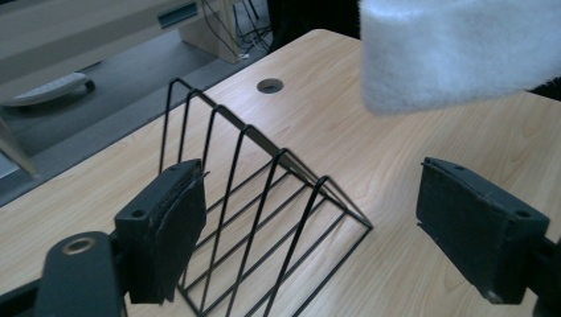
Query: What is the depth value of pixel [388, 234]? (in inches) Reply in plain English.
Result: From the lens, pixel [388, 234] is about 12.5 inches away.
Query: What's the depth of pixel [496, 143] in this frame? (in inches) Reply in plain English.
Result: The camera sees pixel [496, 143] at a depth of 15.7 inches.
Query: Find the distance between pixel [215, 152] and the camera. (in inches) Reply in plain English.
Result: The distance from the camera to pixel [215, 152] is 16.6 inches.
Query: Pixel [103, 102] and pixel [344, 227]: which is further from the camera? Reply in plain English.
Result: Comparing pixel [344, 227] and pixel [103, 102], the more distant object is pixel [103, 102].
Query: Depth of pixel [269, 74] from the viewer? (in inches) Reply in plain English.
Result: Seen from the camera, pixel [269, 74] lies at a depth of 21.9 inches.
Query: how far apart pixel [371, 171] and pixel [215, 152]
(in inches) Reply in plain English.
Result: Between pixel [371, 171] and pixel [215, 152], the distance is 8.7 inches.
